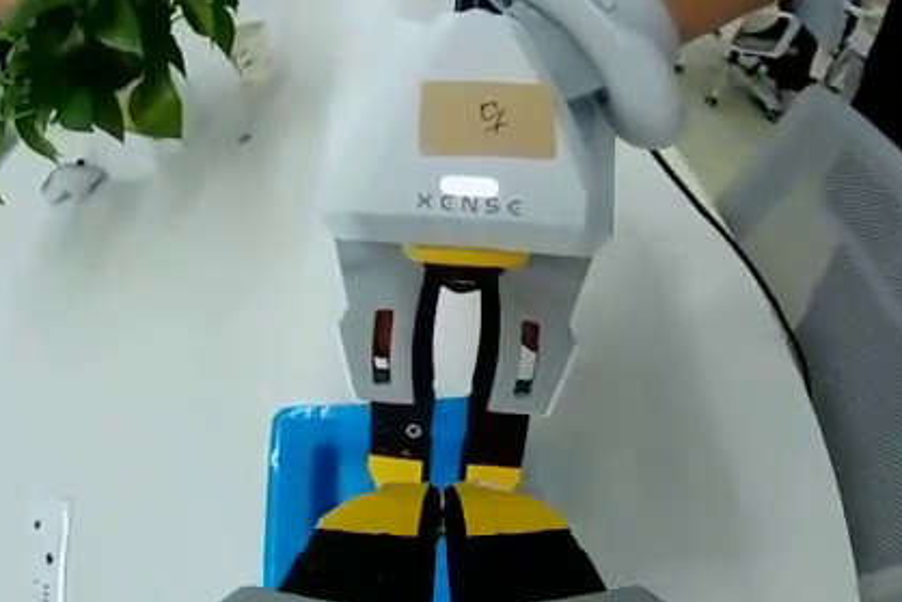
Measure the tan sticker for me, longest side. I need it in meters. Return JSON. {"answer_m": 0.03}
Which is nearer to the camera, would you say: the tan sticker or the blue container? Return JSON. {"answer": "tan sticker"}
